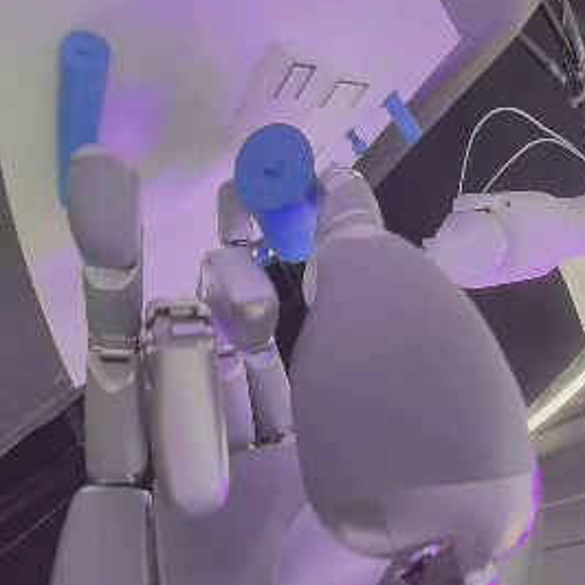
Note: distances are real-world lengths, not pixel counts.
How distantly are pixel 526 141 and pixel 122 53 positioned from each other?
2.685ft

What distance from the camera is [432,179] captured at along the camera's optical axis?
27.96 inches

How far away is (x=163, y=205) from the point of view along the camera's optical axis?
155 mm

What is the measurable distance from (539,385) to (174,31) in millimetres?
1364

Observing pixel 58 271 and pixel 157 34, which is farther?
pixel 58 271

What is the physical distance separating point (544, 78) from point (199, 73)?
79.4 cm

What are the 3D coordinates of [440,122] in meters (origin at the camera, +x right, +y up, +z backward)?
(0.376, 0.343, -0.644)

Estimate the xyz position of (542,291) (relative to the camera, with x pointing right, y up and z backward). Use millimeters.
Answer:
(901, -13, -846)

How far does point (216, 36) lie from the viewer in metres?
0.090

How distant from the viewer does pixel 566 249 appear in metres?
0.328

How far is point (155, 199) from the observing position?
14.4 centimetres

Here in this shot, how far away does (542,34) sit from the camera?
17.11 inches

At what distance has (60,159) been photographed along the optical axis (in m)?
0.074

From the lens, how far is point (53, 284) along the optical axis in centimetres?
13.1

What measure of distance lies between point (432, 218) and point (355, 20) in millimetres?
712

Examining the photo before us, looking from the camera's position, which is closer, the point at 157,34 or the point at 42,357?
the point at 157,34

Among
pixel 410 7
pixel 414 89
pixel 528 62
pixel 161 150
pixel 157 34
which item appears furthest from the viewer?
pixel 528 62

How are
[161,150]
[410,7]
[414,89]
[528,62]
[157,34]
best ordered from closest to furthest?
[157,34] → [161,150] → [410,7] → [414,89] → [528,62]

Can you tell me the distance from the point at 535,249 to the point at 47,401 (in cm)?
62.6

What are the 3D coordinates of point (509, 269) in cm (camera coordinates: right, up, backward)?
(29.7, 2.1, -34.2)

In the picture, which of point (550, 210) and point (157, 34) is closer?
point (157, 34)

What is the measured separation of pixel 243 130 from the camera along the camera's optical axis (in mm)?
151

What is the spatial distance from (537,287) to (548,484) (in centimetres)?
246.0
